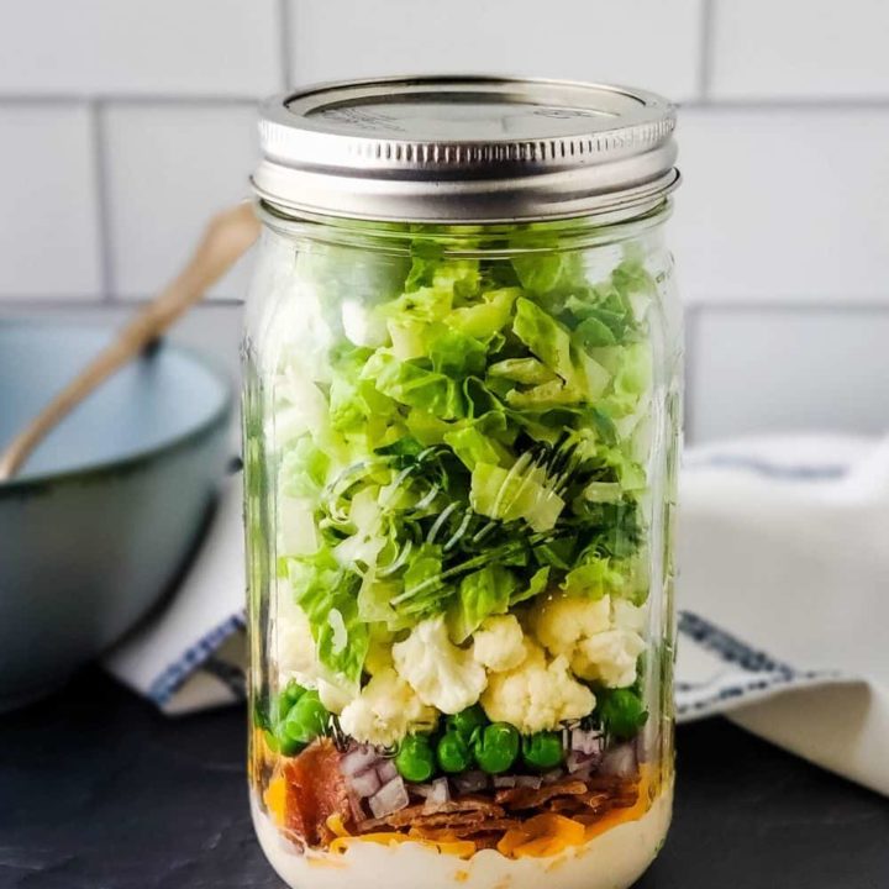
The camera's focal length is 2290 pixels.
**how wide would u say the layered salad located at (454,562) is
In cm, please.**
8.6 cm.

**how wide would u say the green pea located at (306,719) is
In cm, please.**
0.9 cm.

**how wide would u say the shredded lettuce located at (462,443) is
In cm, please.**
9.8 cm.

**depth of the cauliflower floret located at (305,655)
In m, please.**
0.516 m.

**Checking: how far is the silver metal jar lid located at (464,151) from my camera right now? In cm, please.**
47.1 cm.

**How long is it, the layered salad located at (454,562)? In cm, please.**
13.6 cm.

